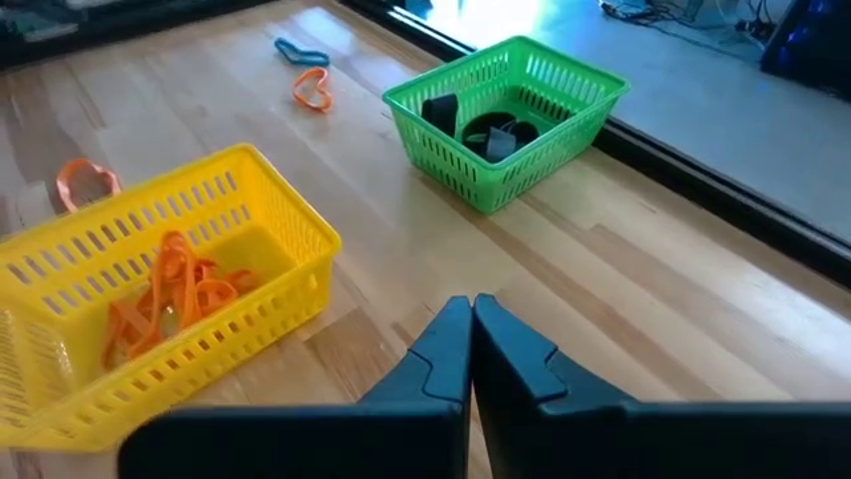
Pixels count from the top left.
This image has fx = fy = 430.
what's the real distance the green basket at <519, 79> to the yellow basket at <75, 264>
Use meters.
approximately 0.346 meters
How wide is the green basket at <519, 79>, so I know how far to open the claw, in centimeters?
approximately 16.1 centimeters
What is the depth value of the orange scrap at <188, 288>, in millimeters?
approximately 218 millimeters
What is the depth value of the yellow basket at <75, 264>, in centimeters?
approximately 23.0 centimeters
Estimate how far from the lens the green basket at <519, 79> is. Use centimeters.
approximately 38.1 centimeters
